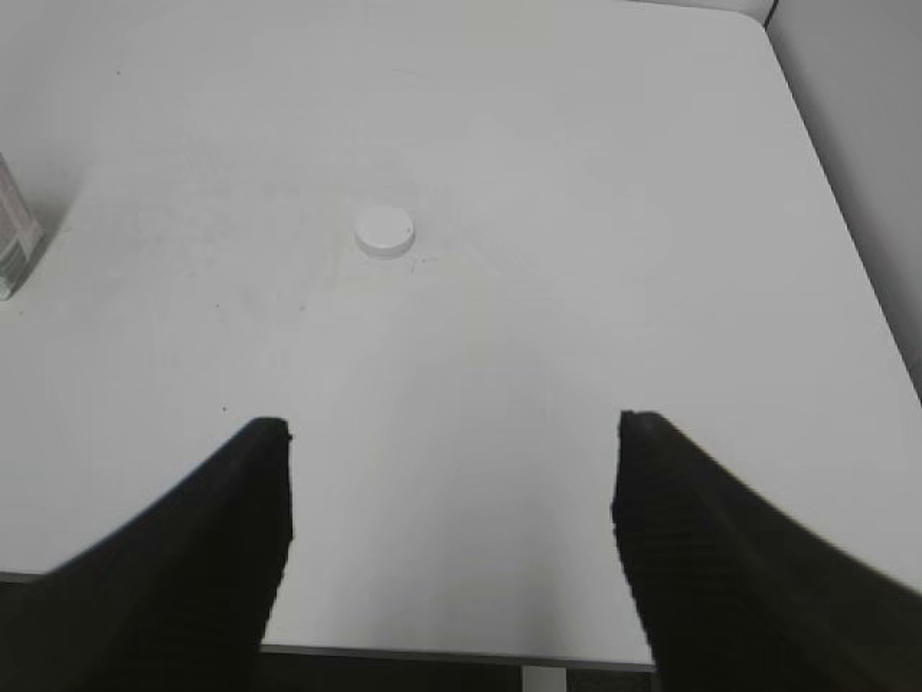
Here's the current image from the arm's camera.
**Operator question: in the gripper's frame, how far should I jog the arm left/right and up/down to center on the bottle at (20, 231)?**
25.2 cm left / 5.4 cm down

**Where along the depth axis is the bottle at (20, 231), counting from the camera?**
about 42.1 cm

